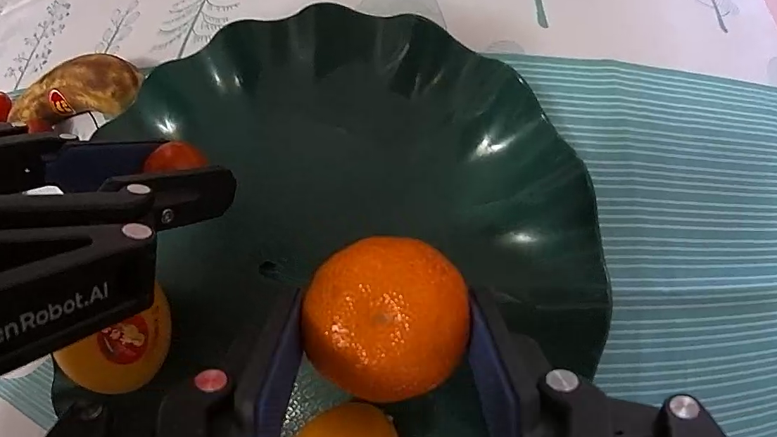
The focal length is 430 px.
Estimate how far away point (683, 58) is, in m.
0.179
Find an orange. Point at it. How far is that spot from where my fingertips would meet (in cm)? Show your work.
Where the fingertips would meet: at (387, 303), depth ≈ 12.9 cm
Orange: at (383, 322), depth ≈ 9.9 cm
Forward = object depth - fingertip depth = 9.9 - 12.9 = -3.0 cm
Right of the fingertips ≈ -0.1 cm
Down from the fingertips ≈ -0.4 cm
Distance = sqrt(forward^2 + right^2 + down^2) = sqrt((-3.0)^2 + (-0.1)^2 + (-0.4)^2) = 3.0 cm
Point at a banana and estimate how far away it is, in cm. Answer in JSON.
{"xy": [102, 84], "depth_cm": 20.1}
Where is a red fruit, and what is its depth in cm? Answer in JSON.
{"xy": [177, 154], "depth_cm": 15.6}
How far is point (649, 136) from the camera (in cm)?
16.7
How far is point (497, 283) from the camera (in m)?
0.141
